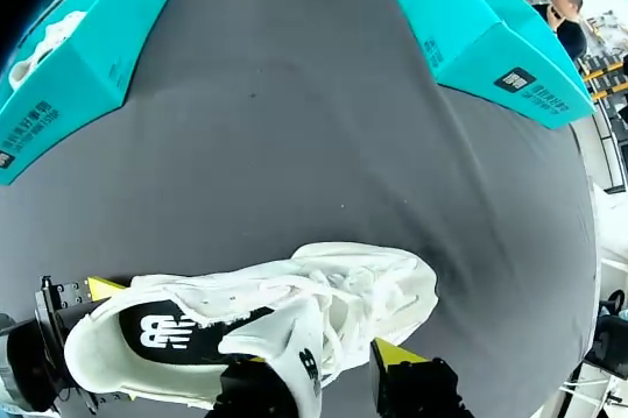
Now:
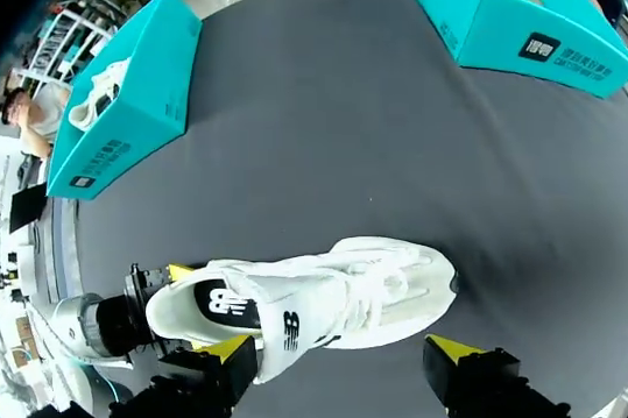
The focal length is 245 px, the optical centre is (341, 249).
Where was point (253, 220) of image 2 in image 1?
[200, 220]
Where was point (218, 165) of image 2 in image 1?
[160, 148]
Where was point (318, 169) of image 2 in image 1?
[286, 163]
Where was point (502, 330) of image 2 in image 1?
[461, 331]
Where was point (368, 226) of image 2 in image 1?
[340, 232]
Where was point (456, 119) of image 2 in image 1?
[429, 130]
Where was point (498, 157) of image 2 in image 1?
[463, 171]
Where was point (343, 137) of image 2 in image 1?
[316, 132]
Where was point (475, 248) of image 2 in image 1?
[443, 257]
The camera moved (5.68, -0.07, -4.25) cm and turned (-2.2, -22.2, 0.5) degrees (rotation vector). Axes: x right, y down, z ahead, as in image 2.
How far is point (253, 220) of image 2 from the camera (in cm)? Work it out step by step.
Match in image 1: (200, 220)
Lens distortion: too large to triangulate
Estimated depth ≈ 27.1 cm
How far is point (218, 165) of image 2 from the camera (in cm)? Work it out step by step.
Match in image 1: (160, 148)
Lens distortion: too large to triangulate
Estimated depth ≈ 27.5 cm
